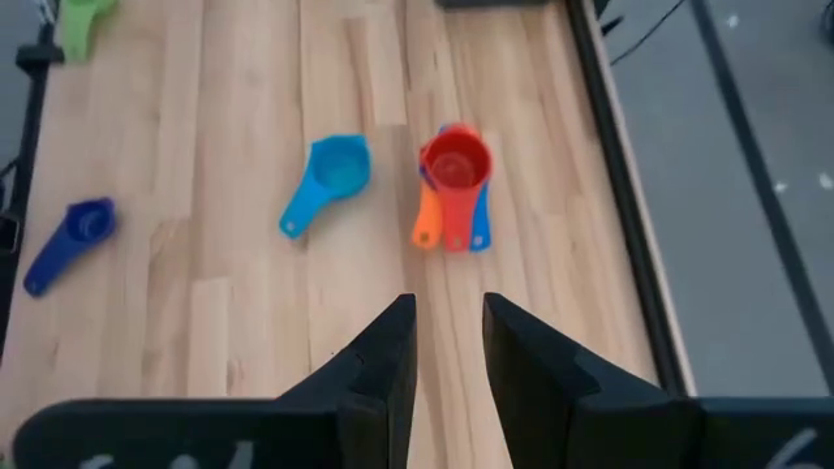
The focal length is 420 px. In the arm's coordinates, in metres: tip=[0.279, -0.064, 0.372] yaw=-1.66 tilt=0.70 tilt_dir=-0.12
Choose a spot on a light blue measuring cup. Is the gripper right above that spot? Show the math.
Light blue measuring cup: pixel (336, 173)
Where the gripper would land: (413, 367)
Error right in the image: about -0.095 m
Error up in the image: about 0.225 m
Image right, in the arm's axes = (cos(yaw), sin(yaw)) = (cos(-1.66), sin(-1.66)) = (-0.089, -0.996)
Image up, in the arm's axes = (-sin(yaw), cos(yaw)) = (0.996, -0.089)
Move = error right * image right + error up * image up = -0.095 * (-0.089, -0.996) + 0.225 * (0.996, -0.089) = (0.233, 0.075) m
Target = tip + move = (0.279, -0.064) + (0.233, 0.075) = (0.512, 0.011) m
Distance to move = sqrt(0.233^2 + 0.075^2) = 0.245 m
Lined up (within 0.02 m)? 0.245 >= 0.02, so no
